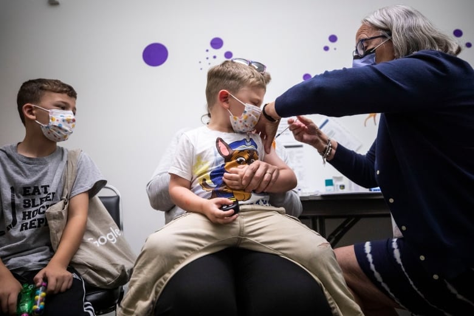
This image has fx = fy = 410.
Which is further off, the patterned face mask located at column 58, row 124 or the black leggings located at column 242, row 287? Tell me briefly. Probably the patterned face mask.
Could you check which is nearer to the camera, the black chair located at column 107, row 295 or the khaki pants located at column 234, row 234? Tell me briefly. Pretty sure it's the khaki pants.
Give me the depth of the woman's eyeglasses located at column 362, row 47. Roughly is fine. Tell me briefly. Around 1.3 metres.
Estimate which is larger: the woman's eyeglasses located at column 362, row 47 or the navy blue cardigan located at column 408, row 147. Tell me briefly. In real life, the navy blue cardigan.
